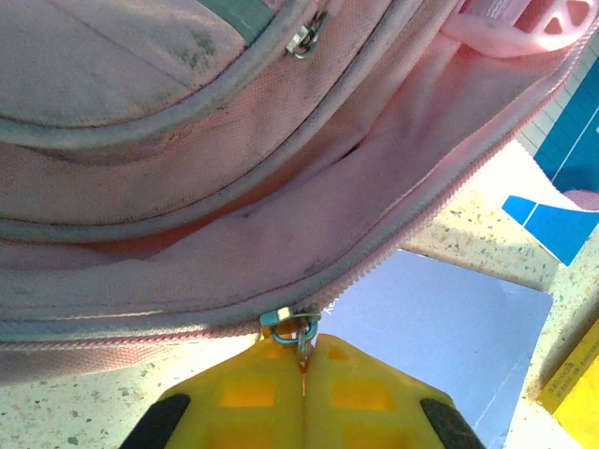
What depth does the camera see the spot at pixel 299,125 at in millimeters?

117 mm

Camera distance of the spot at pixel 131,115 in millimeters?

98 mm

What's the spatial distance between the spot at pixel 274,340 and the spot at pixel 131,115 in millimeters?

70 mm

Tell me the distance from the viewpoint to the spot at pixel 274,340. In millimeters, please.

86 mm

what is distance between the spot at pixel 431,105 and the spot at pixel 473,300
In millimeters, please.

109 mm

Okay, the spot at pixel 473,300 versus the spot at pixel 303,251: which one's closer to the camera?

the spot at pixel 303,251

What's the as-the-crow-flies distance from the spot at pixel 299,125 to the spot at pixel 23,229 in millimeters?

91 mm

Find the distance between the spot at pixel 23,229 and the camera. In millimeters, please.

110 mm

